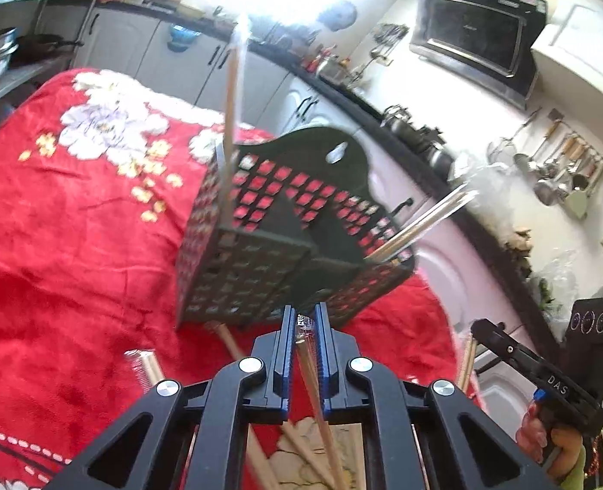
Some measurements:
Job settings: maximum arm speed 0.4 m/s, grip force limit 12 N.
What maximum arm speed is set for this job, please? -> The maximum arm speed is set to 0.4 m/s.
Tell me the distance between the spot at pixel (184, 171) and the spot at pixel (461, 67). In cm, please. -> 146.1 cm
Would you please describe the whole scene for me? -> A dark perforated basket with sticks in it stands on a red cloth with a floral pattern, and more sticks lie around it. A gripper is in the foreground, and part of another device with a hand beside it is visible at the right. Behind them are white cabinets with a dark countertop, pots, hanging utensils and a microwave-like appliance.
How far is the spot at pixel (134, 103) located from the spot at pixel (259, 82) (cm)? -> 125.2 cm
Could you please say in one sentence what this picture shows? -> A robot gripper holds a thin wooden stick in front of a dark perforated basket on a red floral cloth in a kitchen.
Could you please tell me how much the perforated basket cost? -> I'm afraid I can't tell its price from the photo.
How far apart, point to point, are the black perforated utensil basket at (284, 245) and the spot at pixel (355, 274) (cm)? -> 7.0 cm
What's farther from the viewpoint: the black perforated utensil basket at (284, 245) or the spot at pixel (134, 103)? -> the spot at pixel (134, 103)
